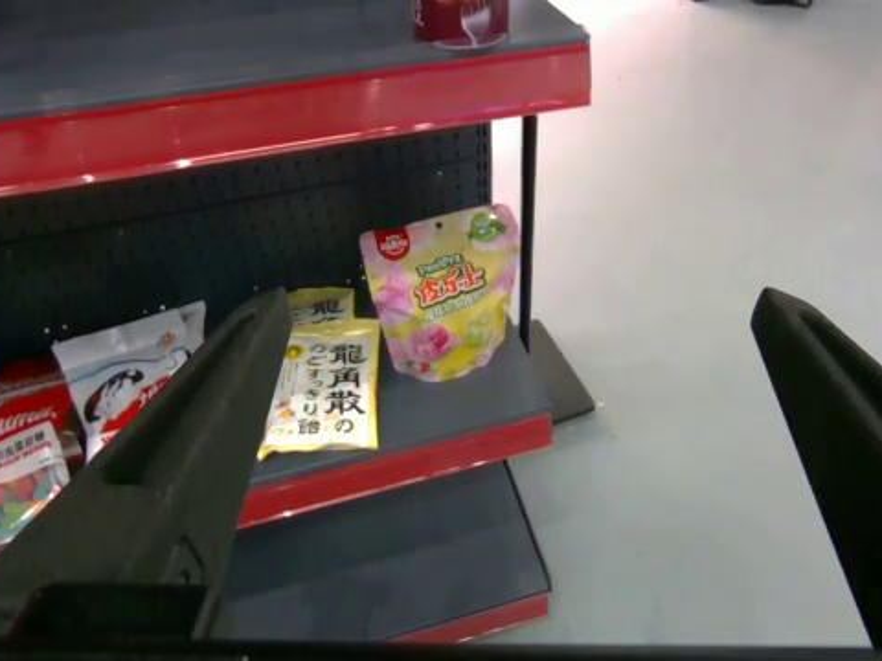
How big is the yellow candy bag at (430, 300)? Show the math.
Physical size ≈ 15.8 cm
Endpoints: (379, 312), (513, 282)
Size in pixels = sqrt((513 - 379)^2 + (312 - 282)^2) = 137 px
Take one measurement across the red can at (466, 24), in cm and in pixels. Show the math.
Physical size ≈ 6.0 cm
Endpoints: (416, 24), (508, 24)
Size in pixels = 508 - 416 = 92 px
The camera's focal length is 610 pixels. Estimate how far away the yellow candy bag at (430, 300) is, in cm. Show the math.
Distance from the camera = focal length * physical size / size in pixels = 610 * 15.8 / 137 = 70.4 cm
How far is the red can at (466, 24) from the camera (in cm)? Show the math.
Distance from the camera = focal length * physical size / size in pixels = 610 * 6.0 / 92 = 39.8 cm
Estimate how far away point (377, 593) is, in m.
0.988
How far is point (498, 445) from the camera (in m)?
0.718
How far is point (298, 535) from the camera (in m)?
1.045
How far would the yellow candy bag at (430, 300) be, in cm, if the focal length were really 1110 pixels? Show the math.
Distance from the camera = focal length * physical size / size in pixels = 1110 * 15.8 / 137 = 128.0 cm
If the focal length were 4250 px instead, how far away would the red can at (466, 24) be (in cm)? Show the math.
Distance from the camera = focal length * physical size / size in pixels = 4250 * 6.0 / 92 = 277.2 cm
